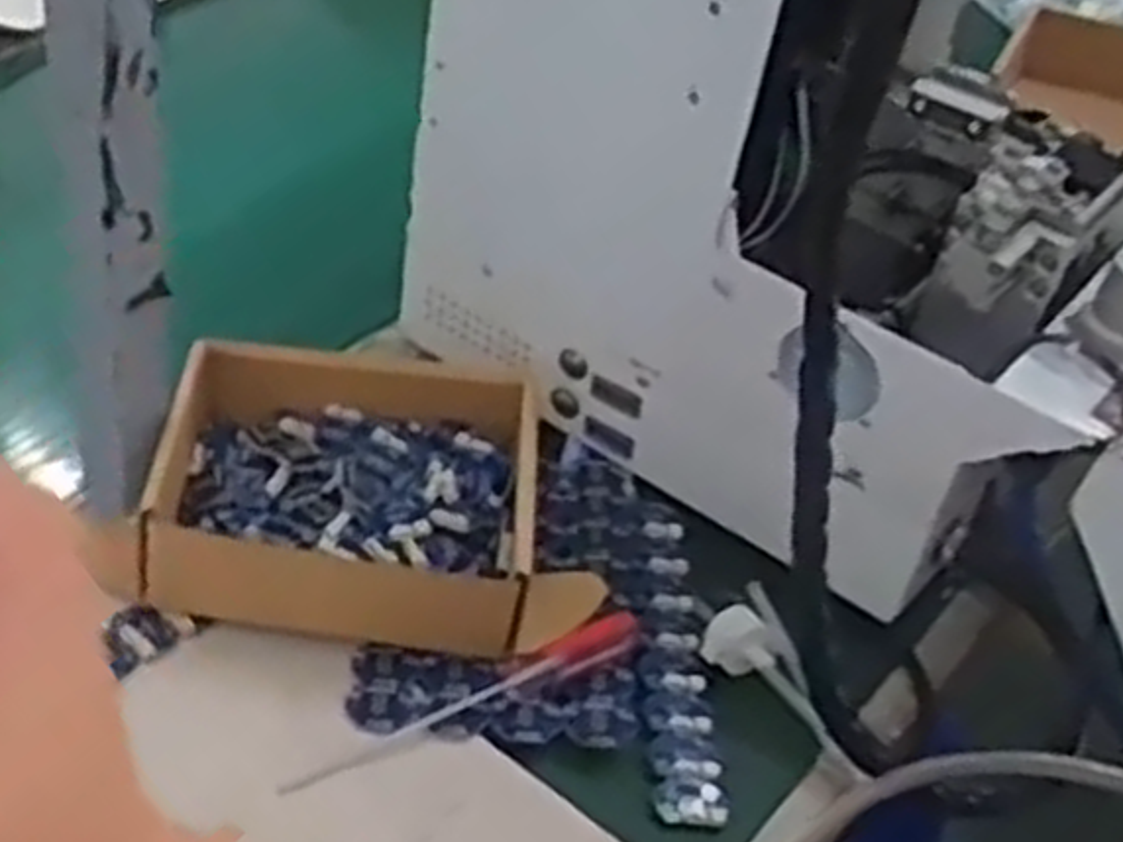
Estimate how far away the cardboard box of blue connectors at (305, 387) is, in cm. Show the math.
Opposite edges: (88, 523), (601, 603)
Actual span ≈ 24.0 cm
Span in the image = √((601 - 88)² + (603 - 523)²) = 519 px
Focal length ≈ 1500 px
Distance from the camera = focal length × actual span / span in the image = 1500 × 24.0 / 519 = 69.4 cm
